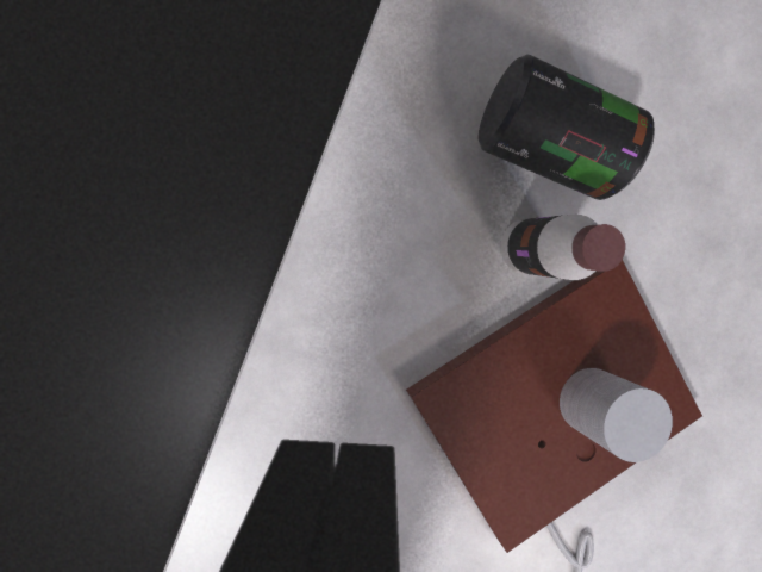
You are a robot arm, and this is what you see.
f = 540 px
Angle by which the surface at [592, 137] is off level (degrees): 16°
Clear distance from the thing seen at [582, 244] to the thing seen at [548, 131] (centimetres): 2.7 centimetres
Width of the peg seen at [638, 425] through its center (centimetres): 5.5 centimetres
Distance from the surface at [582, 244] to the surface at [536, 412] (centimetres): 16.8 centimetres
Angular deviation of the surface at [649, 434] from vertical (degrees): 90°
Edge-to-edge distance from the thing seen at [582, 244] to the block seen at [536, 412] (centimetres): 2.5 centimetres
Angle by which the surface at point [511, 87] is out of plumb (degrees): 0°
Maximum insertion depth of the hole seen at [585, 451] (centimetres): 0.3 centimetres
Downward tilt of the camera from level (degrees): 79°
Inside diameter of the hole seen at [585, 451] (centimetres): 1.8 centimetres
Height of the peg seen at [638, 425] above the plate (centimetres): 6.5 centimetres
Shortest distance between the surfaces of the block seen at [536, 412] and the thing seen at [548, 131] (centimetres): 5.7 centimetres
